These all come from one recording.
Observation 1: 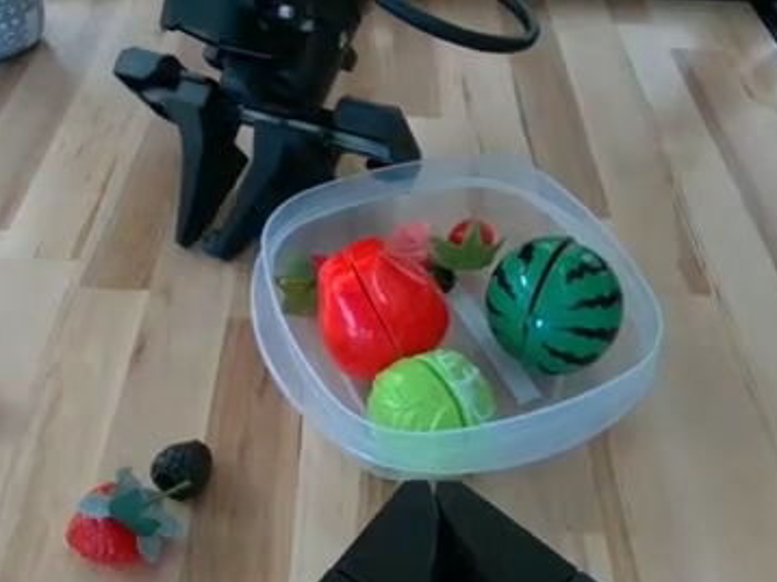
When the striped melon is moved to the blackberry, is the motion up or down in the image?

down

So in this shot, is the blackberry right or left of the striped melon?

left

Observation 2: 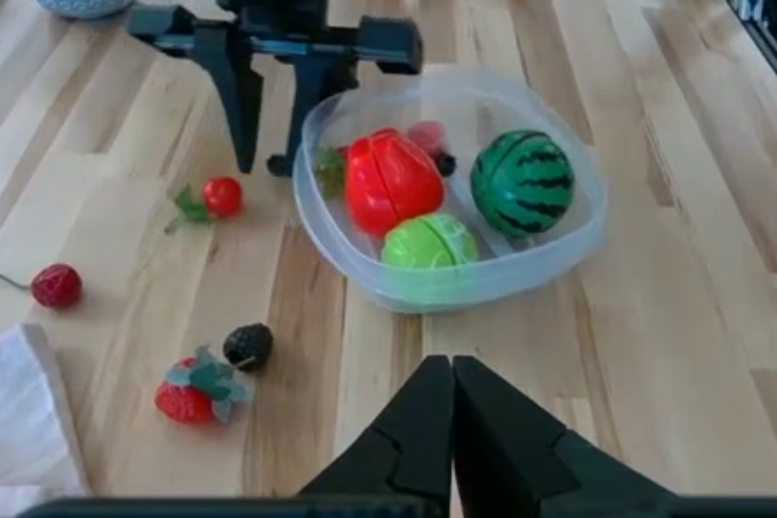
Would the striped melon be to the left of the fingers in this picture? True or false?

False

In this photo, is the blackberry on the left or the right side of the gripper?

left

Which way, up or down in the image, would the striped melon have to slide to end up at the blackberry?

down

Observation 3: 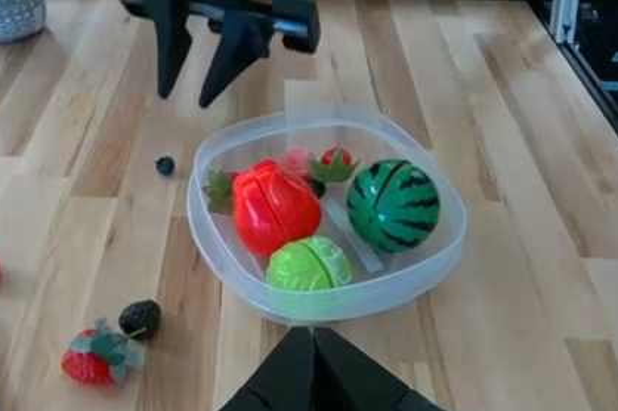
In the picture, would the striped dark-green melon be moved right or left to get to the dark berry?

left

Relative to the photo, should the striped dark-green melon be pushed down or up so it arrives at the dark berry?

down

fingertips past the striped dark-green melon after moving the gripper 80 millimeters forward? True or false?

False

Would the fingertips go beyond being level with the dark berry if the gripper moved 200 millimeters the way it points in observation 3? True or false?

True

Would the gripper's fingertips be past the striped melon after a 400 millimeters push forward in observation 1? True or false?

True

